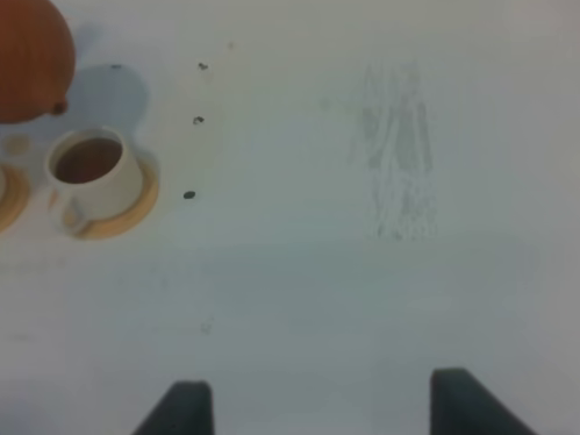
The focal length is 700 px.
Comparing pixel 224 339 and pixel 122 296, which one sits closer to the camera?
pixel 224 339

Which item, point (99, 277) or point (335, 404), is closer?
point (335, 404)

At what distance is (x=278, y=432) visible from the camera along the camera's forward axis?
36.3 cm

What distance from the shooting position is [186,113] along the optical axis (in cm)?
52.9

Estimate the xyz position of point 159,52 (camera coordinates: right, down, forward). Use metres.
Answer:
(-0.107, -0.135, 0.580)

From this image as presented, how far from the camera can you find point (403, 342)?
38.7 cm

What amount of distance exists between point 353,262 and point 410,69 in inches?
7.15

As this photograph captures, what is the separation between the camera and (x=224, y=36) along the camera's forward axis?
0.583 metres

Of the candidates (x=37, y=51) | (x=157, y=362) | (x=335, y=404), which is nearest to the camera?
(x=335, y=404)

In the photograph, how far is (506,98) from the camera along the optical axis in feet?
1.635

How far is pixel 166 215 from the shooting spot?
0.467 metres

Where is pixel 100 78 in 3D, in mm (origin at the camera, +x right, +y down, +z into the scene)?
(-152, -112, 567)

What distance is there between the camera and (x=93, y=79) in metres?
0.567

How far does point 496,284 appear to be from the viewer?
404 mm

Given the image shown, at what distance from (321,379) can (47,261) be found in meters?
0.199

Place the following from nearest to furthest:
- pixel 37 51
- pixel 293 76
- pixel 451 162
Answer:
pixel 37 51 < pixel 451 162 < pixel 293 76

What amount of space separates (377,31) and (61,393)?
359 mm

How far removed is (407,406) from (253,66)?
0.302m

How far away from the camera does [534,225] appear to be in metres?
0.427

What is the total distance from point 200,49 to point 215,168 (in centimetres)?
13.6

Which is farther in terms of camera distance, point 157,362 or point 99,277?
point 99,277

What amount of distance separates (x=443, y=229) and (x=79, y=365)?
0.231 meters

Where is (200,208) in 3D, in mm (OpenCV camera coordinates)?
(-60, -6, 467)
